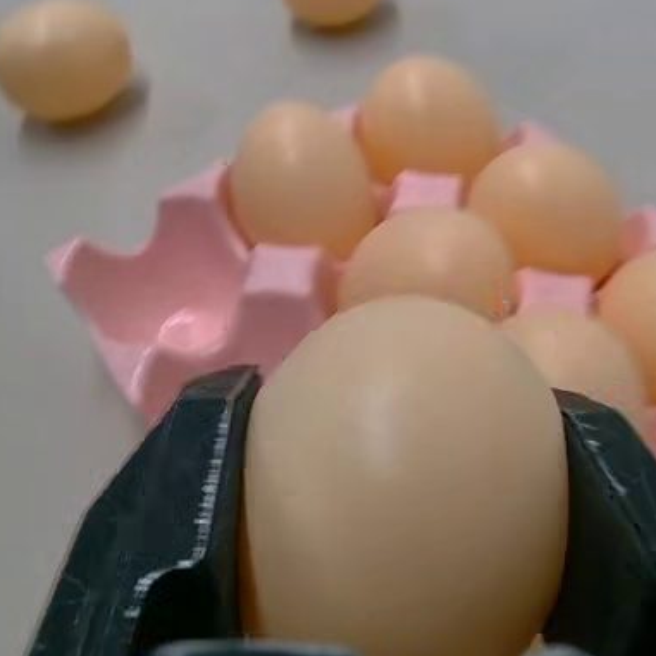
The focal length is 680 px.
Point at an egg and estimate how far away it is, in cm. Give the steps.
Position in the image: (403, 486)
Edge pixels: (243, 499), (565, 499)
Size in the image = 565 - 243 = 322 px
Actual size ~ 3.4 cm
Distance from the camera = focal length * actual size / size in the image = 680 * 3.4 / 322 = 7.2 cm
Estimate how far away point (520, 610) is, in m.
0.07
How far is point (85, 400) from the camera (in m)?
0.18
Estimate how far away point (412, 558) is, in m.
0.06
